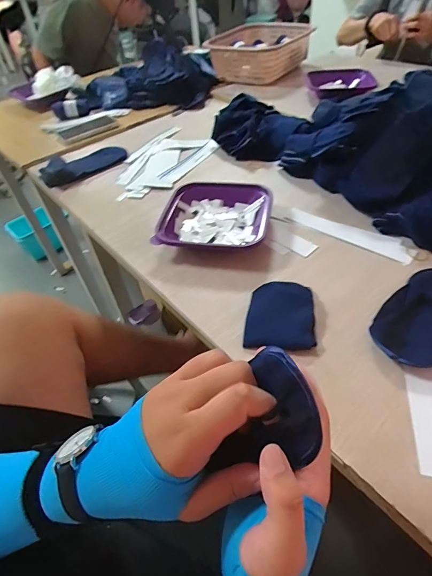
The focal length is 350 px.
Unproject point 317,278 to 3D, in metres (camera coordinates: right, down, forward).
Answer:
(0.152, -0.015, 0.523)

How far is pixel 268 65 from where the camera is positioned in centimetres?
108.4

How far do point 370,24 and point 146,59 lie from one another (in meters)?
0.791

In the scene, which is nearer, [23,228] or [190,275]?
[190,275]

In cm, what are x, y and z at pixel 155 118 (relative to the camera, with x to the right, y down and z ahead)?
(-18.3, -51.6, 106.1)

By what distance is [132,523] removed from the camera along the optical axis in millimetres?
414

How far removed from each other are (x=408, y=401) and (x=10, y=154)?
1184 millimetres

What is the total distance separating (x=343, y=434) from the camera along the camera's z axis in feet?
1.194

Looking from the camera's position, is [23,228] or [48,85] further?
[23,228]

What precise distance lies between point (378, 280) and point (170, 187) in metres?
0.465

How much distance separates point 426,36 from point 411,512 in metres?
1.390

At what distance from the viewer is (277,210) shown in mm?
649

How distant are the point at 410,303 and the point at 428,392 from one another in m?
0.125

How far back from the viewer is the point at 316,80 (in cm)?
103.6

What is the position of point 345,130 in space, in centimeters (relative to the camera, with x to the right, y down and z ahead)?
(22.6, -27.6, 61.2)

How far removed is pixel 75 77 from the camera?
1.341 m

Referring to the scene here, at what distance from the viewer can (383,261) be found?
1.736 ft

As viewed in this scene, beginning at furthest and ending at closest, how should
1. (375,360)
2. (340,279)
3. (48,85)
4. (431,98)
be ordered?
(48,85), (431,98), (340,279), (375,360)

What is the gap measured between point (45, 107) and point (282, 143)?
41.41 inches

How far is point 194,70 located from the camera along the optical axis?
3.749 feet

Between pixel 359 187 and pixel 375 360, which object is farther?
pixel 359 187

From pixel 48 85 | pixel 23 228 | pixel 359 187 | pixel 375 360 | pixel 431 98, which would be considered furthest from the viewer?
pixel 23 228

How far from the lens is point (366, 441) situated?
35.9 centimetres
